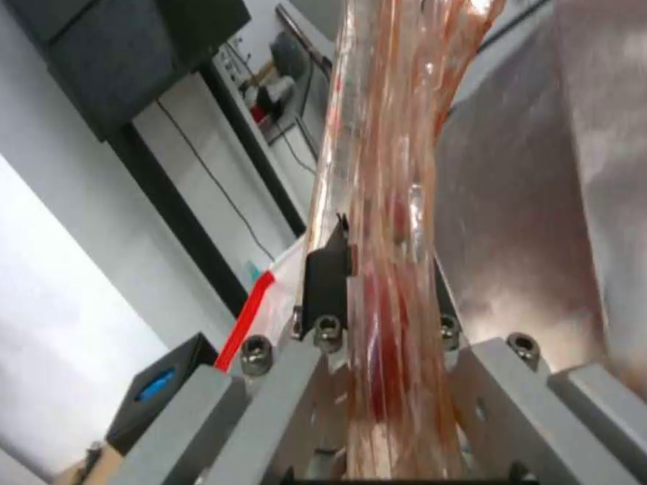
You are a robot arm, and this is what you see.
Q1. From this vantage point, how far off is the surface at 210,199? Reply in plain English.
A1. Roughly 106.2 centimeters from the viewpoint.

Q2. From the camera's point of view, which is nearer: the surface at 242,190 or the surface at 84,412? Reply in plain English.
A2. the surface at 84,412

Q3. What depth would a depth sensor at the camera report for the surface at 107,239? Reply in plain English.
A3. Roughly 73.6 centimeters.

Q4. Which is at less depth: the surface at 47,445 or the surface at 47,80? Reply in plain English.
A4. That would be the surface at 47,80.

